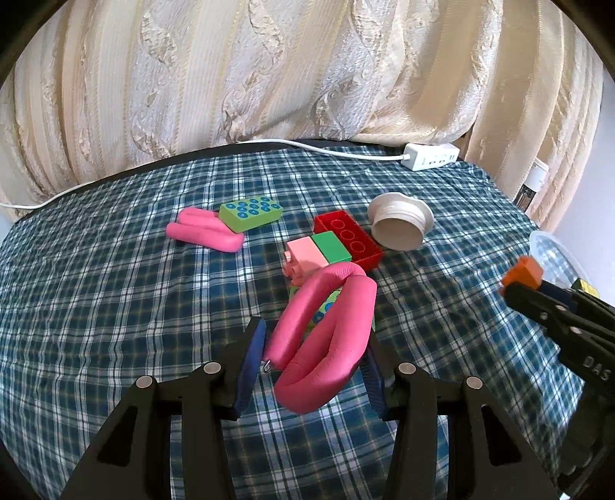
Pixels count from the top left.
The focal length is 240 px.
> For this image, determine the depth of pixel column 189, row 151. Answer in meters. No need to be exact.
Measured from the camera, pixel column 189, row 151 is 0.36 m away.
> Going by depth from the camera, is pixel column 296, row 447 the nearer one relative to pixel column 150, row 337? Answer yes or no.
yes
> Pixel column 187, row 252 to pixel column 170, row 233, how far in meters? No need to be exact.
Between pixel column 187, row 252 and pixel column 170, row 233, the distance is 0.03 m.
